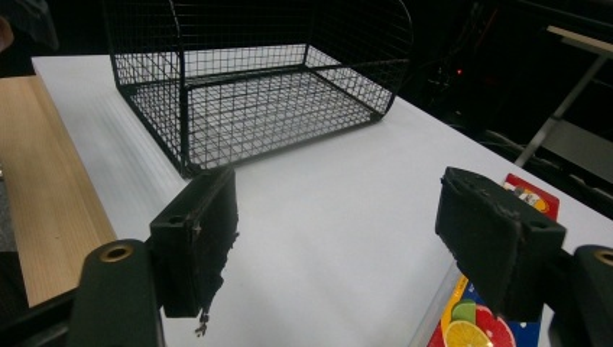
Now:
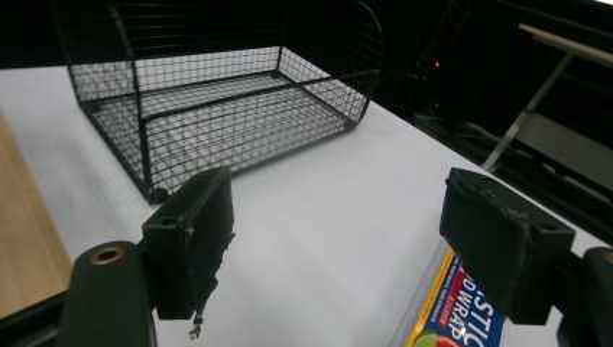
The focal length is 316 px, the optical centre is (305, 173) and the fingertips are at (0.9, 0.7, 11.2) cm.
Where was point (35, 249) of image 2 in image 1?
[77, 213]
